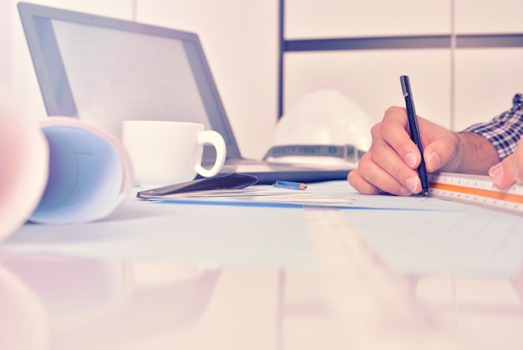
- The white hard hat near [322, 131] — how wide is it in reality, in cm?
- Approximately 18.0 cm
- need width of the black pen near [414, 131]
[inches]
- Approximately 0.4 in
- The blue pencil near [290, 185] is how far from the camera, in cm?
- Approximately 90.3 cm
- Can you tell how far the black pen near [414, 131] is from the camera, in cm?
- Approximately 87.8 cm
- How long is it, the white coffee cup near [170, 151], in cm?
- Approximately 11.4 cm
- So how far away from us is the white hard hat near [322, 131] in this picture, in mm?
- Approximately 1373 mm
